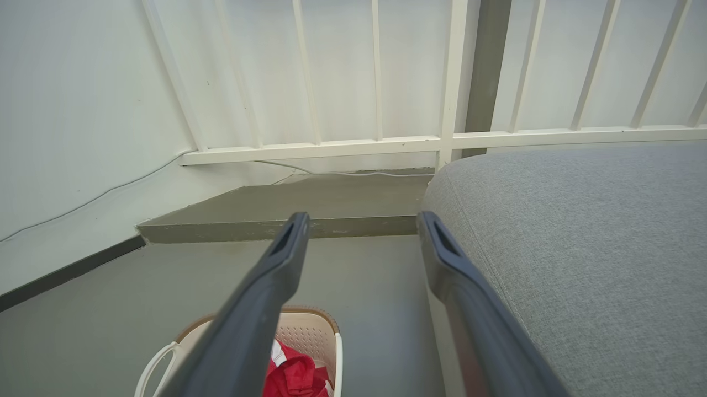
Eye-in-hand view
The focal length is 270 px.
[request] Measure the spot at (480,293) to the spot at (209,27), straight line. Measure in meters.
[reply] Roughly 1.056 m.
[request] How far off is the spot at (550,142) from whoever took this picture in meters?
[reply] Roughly 0.810 m.
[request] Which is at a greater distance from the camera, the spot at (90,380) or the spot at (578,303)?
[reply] The spot at (90,380).
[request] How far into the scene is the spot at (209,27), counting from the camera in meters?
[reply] Roughly 0.825 m.
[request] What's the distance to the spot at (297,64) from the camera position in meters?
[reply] Roughly 0.975 m.
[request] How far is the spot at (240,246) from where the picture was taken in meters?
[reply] Roughly 0.870 m.
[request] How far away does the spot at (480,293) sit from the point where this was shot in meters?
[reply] Roughly 0.071 m.
